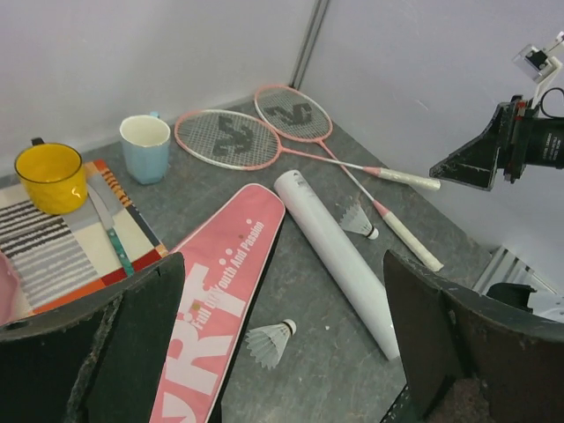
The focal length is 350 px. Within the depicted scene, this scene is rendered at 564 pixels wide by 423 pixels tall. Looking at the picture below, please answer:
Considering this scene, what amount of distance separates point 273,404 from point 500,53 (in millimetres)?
749

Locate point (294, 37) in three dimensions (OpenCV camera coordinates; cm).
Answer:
(2.0, -46.8, 91.8)

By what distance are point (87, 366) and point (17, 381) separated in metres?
0.020

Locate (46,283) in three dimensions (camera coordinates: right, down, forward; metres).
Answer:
(-0.354, 0.104, 0.502)

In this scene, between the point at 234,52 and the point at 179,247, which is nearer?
the point at 179,247

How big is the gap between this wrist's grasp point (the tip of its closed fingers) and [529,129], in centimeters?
38.3

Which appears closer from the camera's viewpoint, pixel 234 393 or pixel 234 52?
pixel 234 393

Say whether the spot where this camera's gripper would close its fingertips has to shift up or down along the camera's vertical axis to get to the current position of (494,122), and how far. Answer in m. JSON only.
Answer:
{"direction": "up", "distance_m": 0.120}

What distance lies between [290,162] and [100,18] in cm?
45.2

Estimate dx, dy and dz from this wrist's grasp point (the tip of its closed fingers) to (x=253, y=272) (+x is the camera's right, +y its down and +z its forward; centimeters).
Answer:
(-5.6, 8.3, 43.9)

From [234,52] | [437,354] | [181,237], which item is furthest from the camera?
[234,52]

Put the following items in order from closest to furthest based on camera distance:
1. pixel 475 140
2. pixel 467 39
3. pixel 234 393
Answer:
pixel 475 140, pixel 234 393, pixel 467 39

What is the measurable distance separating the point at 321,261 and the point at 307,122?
0.428 meters

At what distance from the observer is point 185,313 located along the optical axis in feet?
1.680

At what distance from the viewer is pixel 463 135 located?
776mm

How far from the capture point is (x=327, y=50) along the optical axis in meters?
0.925

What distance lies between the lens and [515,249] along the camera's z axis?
0.829 meters

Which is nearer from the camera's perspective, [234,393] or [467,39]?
[234,393]

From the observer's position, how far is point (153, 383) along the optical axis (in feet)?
0.376

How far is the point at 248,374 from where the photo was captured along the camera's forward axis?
19.89 inches

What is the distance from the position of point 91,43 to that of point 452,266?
2.698 feet

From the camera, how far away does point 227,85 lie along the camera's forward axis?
34.29 inches

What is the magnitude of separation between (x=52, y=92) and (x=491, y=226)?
96.4 cm

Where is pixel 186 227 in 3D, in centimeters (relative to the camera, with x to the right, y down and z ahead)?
(-18.4, 2.7, 62.9)

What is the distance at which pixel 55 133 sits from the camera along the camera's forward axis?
638 mm

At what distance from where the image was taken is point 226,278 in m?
0.563

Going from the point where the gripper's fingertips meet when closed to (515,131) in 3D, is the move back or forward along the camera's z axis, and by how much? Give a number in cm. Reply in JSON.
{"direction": "forward", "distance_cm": 24.9}
